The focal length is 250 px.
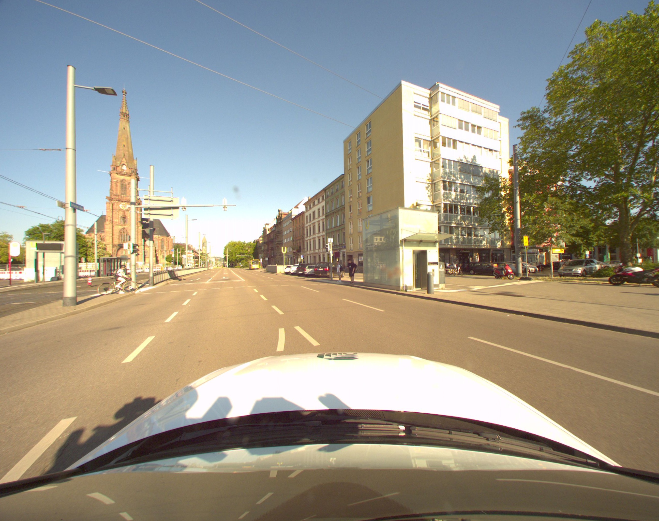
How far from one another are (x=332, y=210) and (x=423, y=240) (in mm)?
37441

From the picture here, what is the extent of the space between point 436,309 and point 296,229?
67.2 metres

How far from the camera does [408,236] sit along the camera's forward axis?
12815mm

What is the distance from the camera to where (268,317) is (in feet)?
22.5

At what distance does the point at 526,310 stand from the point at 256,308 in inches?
328

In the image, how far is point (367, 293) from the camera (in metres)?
12.2

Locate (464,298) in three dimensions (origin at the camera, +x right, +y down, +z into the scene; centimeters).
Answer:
(513, 153, 971)

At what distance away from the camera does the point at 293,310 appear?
7710 mm

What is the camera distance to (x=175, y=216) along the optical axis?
1685cm

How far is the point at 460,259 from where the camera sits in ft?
107

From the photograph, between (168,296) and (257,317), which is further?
(168,296)

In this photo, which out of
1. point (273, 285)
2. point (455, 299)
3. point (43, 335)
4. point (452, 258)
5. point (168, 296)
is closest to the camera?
point (43, 335)

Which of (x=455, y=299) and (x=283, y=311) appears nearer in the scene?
(x=283, y=311)

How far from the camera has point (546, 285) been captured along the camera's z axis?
1344 cm

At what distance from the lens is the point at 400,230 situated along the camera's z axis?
1257cm

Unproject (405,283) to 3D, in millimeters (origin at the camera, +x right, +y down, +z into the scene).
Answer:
(3650, 1226, 12647)

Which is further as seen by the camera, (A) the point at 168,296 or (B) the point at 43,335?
(A) the point at 168,296

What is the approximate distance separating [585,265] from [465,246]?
429 inches

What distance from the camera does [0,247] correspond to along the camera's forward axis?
174 ft

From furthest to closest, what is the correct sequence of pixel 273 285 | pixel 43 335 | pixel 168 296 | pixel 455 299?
pixel 273 285 → pixel 168 296 → pixel 455 299 → pixel 43 335

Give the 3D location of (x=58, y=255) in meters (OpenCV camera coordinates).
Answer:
(-29.62, -0.39, 26.51)

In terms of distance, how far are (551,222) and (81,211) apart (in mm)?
27006

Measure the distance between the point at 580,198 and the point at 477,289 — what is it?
2468 centimetres
